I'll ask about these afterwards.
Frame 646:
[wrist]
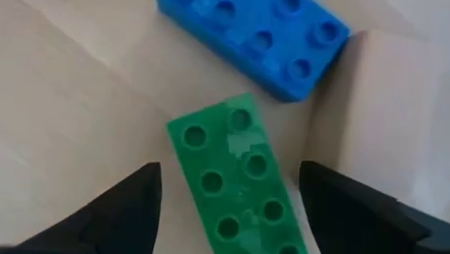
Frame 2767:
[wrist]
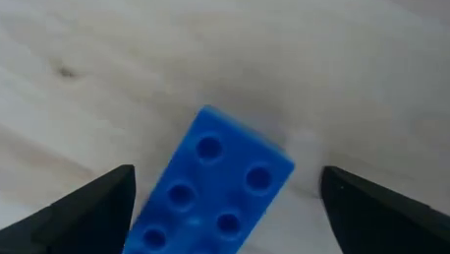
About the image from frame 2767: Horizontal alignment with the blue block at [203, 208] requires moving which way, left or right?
Left

